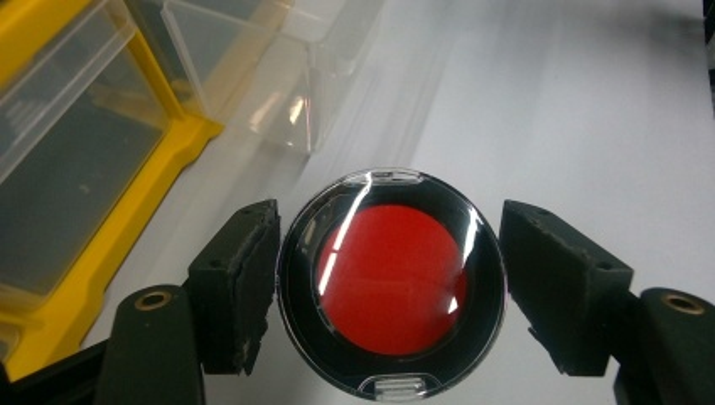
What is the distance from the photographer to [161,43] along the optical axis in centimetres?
16.3

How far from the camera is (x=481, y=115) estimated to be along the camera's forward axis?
26.6 cm

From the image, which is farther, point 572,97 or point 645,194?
point 572,97

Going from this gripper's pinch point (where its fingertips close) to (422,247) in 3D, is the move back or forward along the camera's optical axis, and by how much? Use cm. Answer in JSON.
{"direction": "back", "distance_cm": 2.8}

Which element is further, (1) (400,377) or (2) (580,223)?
(2) (580,223)

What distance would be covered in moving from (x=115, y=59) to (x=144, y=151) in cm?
5.3

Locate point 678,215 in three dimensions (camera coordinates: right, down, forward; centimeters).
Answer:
(21.4, 0.8, 24.2)

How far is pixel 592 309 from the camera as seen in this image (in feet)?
0.21

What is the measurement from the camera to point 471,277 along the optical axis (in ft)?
0.27

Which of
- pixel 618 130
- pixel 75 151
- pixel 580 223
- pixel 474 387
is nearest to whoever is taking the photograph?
pixel 75 151

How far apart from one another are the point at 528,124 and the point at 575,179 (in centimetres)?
5.1

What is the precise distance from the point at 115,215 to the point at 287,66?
0.12m

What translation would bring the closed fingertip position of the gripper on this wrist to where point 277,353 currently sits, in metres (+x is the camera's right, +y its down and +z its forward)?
(-0.051, 0.070, 0.074)

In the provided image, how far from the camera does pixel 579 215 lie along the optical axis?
236mm

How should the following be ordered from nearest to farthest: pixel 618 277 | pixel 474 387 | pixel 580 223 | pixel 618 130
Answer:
1. pixel 618 277
2. pixel 474 387
3. pixel 580 223
4. pixel 618 130

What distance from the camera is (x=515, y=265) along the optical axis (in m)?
0.09

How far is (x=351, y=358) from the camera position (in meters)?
0.08

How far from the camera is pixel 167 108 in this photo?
0.20 m

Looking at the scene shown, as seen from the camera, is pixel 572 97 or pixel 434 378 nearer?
pixel 434 378

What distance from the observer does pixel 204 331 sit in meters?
0.07

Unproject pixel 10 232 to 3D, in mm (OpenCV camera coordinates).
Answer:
(-133, 11, 139)

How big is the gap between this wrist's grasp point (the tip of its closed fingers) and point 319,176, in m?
0.13

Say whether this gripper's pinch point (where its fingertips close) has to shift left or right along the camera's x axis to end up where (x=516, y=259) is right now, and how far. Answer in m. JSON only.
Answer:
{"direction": "right", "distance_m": 0.029}

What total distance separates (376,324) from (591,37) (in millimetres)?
347

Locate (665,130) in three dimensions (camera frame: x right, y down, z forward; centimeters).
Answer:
(23.1, -5.4, 27.3)

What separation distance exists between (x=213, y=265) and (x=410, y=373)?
4.6 centimetres
